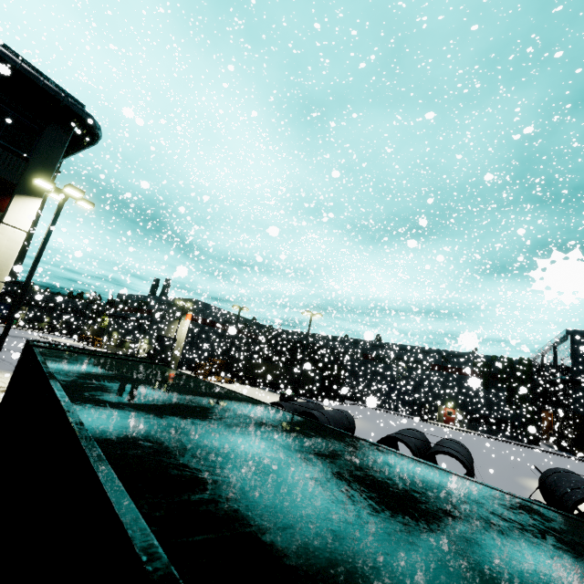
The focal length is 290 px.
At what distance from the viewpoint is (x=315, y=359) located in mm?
47531

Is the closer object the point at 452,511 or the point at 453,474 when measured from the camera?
the point at 452,511

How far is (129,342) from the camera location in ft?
170

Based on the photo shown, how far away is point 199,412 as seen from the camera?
6.91 ft

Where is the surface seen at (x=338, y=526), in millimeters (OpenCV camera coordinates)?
(145, 735, 917)

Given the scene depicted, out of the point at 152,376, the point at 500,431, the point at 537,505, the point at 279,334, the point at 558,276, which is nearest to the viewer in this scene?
the point at 558,276

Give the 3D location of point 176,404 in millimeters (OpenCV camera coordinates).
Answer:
(-880, 859, 2227)

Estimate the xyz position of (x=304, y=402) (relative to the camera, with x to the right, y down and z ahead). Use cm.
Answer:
(35, 314, 827)

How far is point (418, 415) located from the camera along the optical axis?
4531cm

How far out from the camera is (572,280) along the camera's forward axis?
35.5 inches

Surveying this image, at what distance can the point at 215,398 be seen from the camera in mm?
2896

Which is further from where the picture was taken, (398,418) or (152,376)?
(398,418)

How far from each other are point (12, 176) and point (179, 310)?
35383mm

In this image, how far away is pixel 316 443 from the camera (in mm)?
1894

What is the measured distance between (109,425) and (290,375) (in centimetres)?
4132

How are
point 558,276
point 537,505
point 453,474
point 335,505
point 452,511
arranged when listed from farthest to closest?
point 453,474
point 537,505
point 452,511
point 335,505
point 558,276

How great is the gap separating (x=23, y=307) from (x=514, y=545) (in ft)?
323

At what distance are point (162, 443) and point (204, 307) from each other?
48064 millimetres

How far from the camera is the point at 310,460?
1.53m

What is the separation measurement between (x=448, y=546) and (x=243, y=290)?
11.8 metres

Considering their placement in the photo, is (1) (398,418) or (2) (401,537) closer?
(2) (401,537)

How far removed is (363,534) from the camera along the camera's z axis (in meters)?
0.90

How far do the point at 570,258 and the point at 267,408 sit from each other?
263cm
